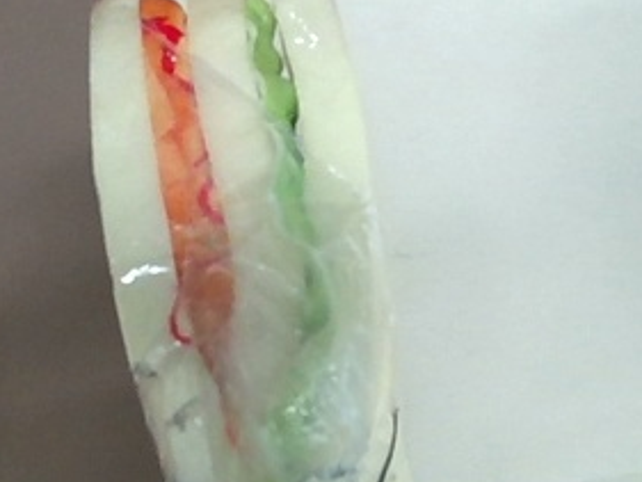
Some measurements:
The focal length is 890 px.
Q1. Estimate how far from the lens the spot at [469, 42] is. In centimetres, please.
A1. 34

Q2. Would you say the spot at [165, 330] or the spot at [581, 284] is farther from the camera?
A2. spot at [581, 284]

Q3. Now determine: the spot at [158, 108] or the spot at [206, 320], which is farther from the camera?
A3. spot at [158, 108]

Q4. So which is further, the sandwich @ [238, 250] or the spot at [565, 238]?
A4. spot at [565, 238]

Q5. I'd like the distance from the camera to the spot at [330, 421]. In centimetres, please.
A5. 13

